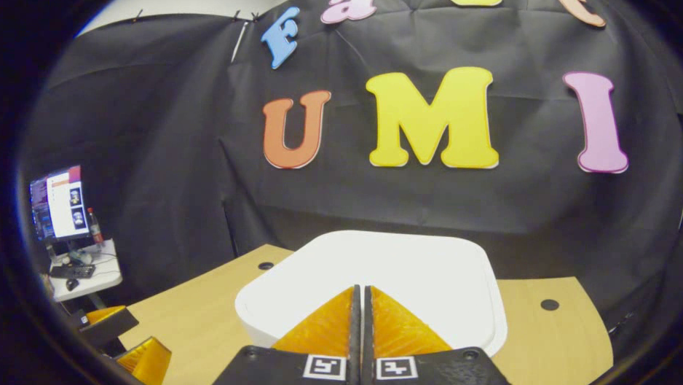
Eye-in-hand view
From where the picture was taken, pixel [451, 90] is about 50.3 centimetres away.
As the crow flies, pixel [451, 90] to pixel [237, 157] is 90.8 centimetres.
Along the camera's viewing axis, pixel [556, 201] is 38.6 centimetres out.
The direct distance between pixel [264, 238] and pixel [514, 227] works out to 95.4 centimetres.
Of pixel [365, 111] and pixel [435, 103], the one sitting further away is pixel [365, 111].
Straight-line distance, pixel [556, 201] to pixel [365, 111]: 60.6 centimetres.
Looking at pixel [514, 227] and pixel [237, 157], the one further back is pixel [237, 157].
